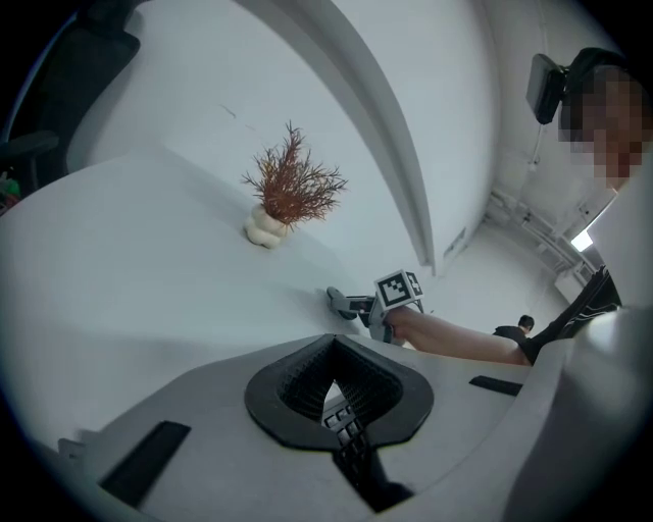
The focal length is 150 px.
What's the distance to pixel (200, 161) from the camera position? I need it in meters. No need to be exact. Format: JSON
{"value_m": 0.40}
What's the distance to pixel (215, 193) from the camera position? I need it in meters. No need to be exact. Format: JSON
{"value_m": 0.39}
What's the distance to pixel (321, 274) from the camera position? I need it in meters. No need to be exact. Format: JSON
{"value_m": 0.52}
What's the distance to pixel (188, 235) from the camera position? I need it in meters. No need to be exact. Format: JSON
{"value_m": 0.20}
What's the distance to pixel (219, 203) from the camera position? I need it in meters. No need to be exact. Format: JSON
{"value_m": 0.37}
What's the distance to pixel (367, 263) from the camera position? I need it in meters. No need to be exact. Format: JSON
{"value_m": 1.38}
